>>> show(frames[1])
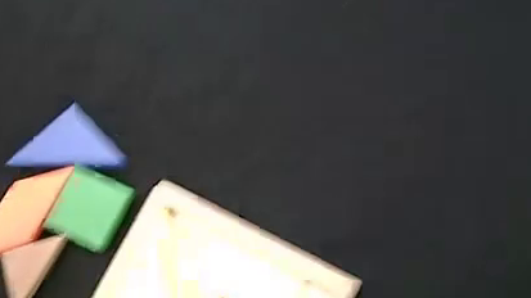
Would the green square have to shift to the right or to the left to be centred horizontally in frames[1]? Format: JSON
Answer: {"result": "right"}
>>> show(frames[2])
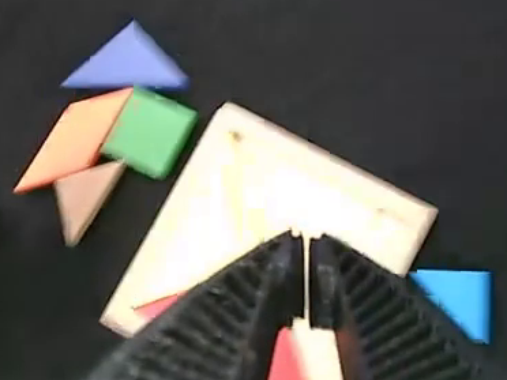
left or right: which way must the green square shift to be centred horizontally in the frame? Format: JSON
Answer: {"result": "right"}
